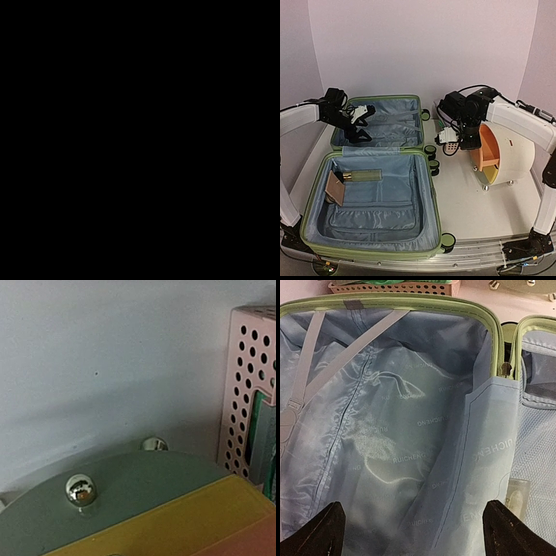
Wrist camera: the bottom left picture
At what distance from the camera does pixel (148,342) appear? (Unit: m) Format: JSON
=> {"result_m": 0.265}
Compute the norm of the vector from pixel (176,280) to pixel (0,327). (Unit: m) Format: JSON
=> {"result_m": 0.136}
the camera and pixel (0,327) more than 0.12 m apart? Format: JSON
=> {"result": true}
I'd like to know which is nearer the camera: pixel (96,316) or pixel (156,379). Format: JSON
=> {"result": "pixel (96,316)"}
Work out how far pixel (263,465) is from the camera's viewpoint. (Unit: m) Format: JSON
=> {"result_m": 0.267}
